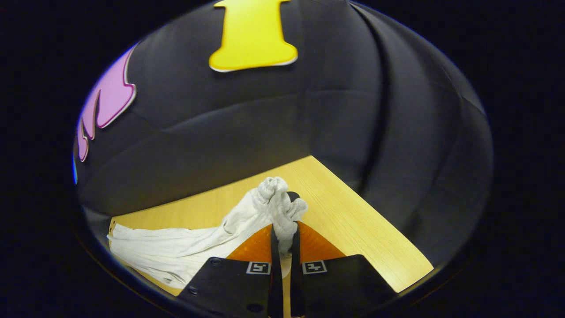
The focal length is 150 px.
From the lens, the counter at (353, 221) is about 8.6 in away.
Between point (348, 178) and point (309, 215), the more distant from the lens is point (348, 178).
Of point (256, 118) and point (261, 72), the more remote from the camera is point (256, 118).
The distance between the camera and point (278, 134) comes out to 13.3 in.
The scene depth at point (224, 160) is 12.9 in.
The distance from the counter at (353, 221) to point (261, 72) is 14.2 in.
distance from point (256, 118) to point (348, 178) is roughly 15.9 in
Point (313, 94) lies at roughly 11.8 in from the camera.
